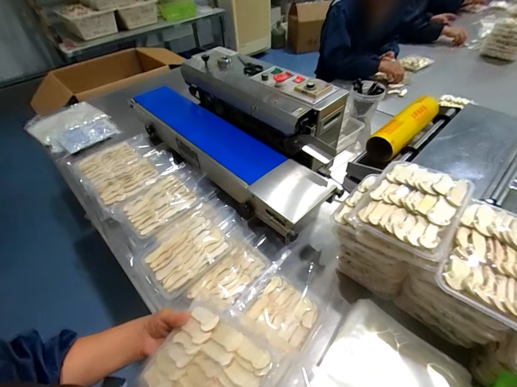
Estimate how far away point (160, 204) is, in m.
0.680
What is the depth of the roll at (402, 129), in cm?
84.0
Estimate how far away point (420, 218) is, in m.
0.407
